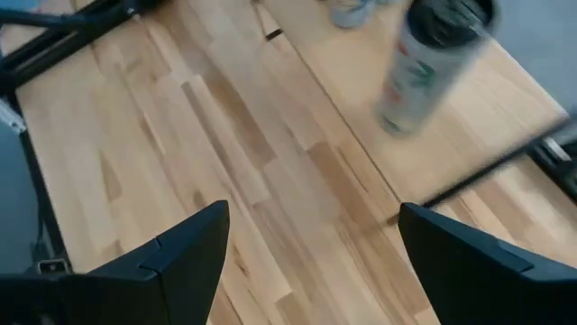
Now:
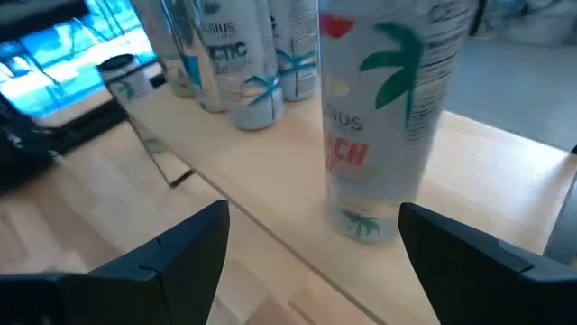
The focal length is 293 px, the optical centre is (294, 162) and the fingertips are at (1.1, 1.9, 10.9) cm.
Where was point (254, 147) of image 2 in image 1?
[341, 44]
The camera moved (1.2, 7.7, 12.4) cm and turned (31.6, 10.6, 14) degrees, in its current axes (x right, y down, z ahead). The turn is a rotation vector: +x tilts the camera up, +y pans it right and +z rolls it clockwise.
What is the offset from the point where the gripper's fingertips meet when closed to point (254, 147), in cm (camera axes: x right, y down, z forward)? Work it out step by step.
Match in image 1: (341, 44)
Lens distortion: small
Corrected for the turn = (341, 44) rotated by (-31.6, -10.6, -14) degrees = (276, 210)
Disparity in y = 210 - 147 = 63 px
Pixels from centre = 210 - 162 = 48 px
Depth = (focal length × move down - pixels from centre × move ahead) / disparity = (293 × 7.7 - 48 × 12.4) / 63 = (2256.1 - 595.2) / 63 = 1660.9 / 63 = 26.4 cm
Right of the camera = (x - centre x) × depth / focal length = (254 - 294) × 26.4 / 293 = -3.6 cm
Down from the camera = (y - centre y) × depth / focal length = (147 - 162) × 26.4 / 293 = -1.4 cm
Offset = (right, down, depth) - fingertips = (-3.6, -1.4, 26.4) - (1.1, 1.9, 10.9) = (-4.7, -3.3, 15.5) cm
Between the fingers? no
